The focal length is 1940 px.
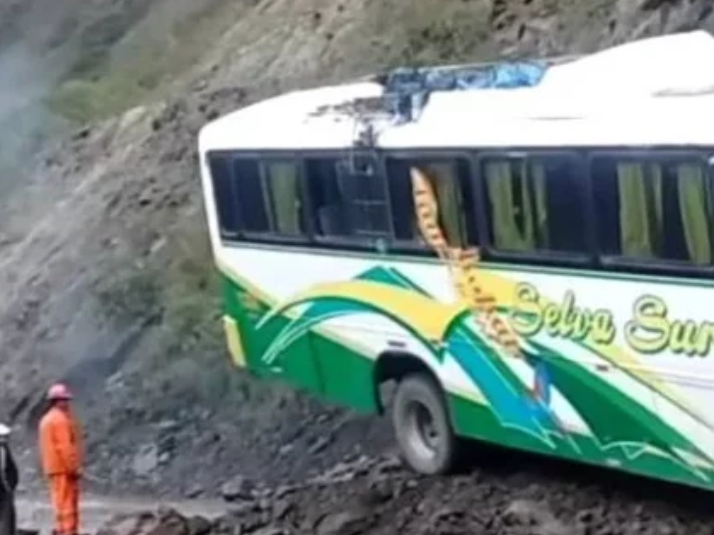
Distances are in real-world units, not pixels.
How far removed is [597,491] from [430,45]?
13.0 m

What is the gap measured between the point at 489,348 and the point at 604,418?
5.04 feet

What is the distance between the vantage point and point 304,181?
57.3ft

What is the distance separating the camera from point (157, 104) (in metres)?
33.5

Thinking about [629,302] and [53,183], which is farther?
[53,183]

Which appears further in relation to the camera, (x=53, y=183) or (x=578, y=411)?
(x=53, y=183)

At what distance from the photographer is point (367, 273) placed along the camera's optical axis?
16.7 metres

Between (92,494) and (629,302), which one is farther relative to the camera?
(92,494)

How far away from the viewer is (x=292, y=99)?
18.6 meters

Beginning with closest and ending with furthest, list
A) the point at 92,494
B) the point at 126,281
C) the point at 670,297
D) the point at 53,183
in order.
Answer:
the point at 670,297, the point at 92,494, the point at 126,281, the point at 53,183

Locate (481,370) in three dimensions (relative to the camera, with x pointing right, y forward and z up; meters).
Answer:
(0.99, 15.38, -0.82)

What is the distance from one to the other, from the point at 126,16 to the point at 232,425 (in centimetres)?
3847

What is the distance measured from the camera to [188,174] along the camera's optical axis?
2872 centimetres

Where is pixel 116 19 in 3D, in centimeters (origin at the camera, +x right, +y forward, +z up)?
(-725, 5886, 747)

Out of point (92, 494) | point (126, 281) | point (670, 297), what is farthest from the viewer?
point (126, 281)

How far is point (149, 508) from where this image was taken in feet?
64.3

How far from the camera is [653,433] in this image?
13.5 meters

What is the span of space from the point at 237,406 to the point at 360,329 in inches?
211

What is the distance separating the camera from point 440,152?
15.5 metres

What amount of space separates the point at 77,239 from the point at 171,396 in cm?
652

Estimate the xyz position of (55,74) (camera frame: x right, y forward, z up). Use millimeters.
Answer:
(-8790, 56717, 5628)

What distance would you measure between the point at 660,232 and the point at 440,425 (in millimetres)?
3603

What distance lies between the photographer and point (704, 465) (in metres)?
13.1
